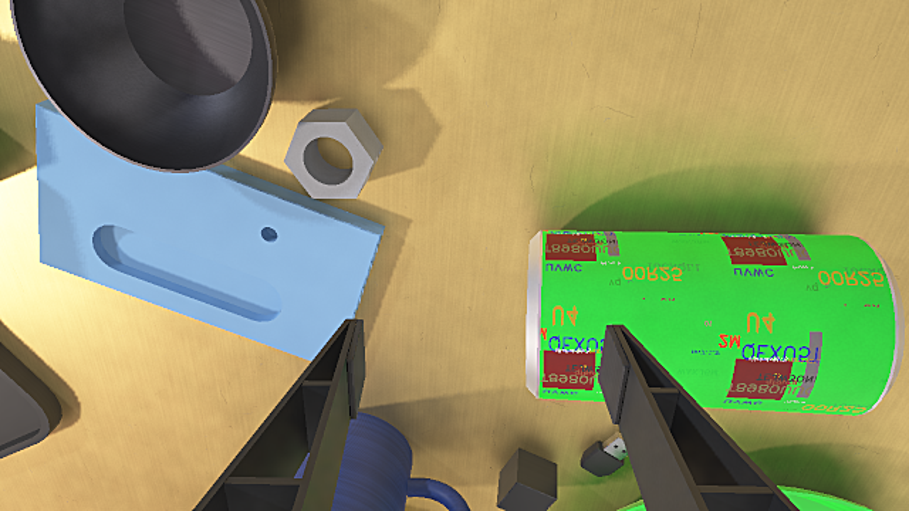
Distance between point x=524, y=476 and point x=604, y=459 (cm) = 4.2 cm
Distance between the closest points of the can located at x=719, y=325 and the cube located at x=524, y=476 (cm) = 8.1 cm
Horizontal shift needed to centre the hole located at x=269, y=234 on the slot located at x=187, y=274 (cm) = 5.1 cm
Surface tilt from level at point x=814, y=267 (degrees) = 70 deg
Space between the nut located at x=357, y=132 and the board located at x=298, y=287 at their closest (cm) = 1.0 cm
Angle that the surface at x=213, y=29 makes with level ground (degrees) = 0 deg
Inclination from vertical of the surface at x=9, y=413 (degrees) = 90 deg
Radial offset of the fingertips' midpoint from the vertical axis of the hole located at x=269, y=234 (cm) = 10.7 cm
